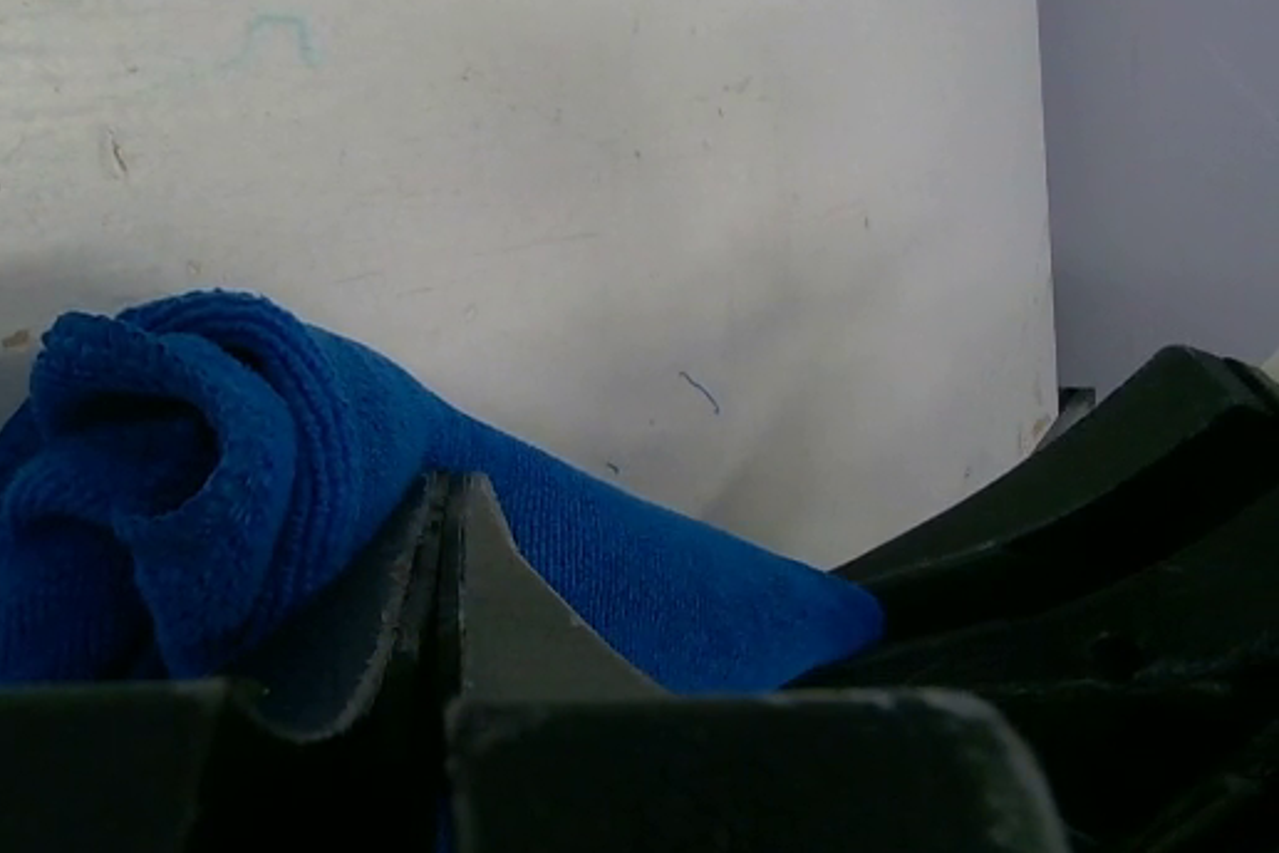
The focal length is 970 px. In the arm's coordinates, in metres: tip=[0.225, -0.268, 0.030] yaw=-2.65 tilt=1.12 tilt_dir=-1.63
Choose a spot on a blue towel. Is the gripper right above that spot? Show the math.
Blue towel: at (206, 452)
Where the gripper would land: (343, 475)
Offset right in the picture: about -0.044 m
Offset up in the picture: about 0.009 m
Picture right, in the arm's axes = (cos(yaw), sin(yaw)) = (cos(-2.65), sin(-2.65)) = (-0.882, -0.472)
Picture up, in the arm's axes = (-sin(yaw), cos(yaw)) = (0.472, -0.882)
Move = offset right * picture right + offset up * picture up = -0.044 * (-0.882, -0.472) + 0.009 * (0.472, -0.882) = (0.043, 0.013) m
Target = tip + move = (0.225, -0.268) + (0.043, 0.013) = (0.268, -0.255) m
Length of the move = sqrt(0.043^2 + 0.013^2) = 0.045 m
Lined up (within 0.02 m)? 0.045 >= 0.02, so no
